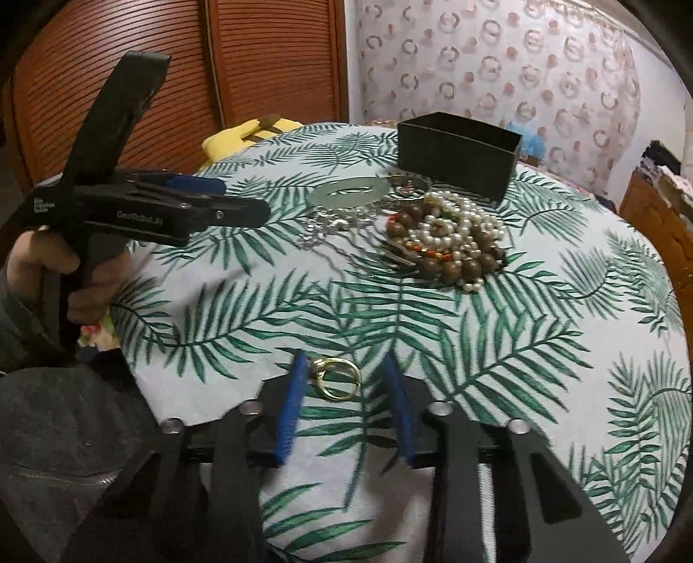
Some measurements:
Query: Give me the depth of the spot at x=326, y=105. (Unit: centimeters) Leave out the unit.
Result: 114.3
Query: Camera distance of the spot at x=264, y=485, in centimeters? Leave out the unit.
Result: 9.1
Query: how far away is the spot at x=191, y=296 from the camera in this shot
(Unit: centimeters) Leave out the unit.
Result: 16.8
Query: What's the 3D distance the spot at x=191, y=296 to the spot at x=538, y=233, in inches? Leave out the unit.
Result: 11.6
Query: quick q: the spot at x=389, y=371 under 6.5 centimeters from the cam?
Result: no
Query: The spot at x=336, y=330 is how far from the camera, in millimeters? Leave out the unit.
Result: 145
